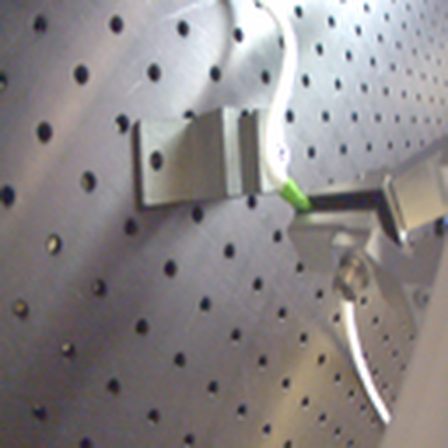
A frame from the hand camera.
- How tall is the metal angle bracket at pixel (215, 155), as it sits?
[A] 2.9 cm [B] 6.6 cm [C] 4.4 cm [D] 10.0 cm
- [A]
